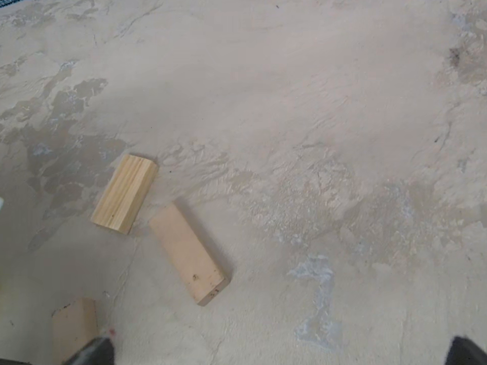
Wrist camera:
> If the robot moves its gripper to the right, does the gripper move away from the grained pine block at column 129, row 184?
Yes
> Would a 8.7 centimetres forward shift leave the gripper's fingertips short of the grained pine block at column 129, row 184?
Yes
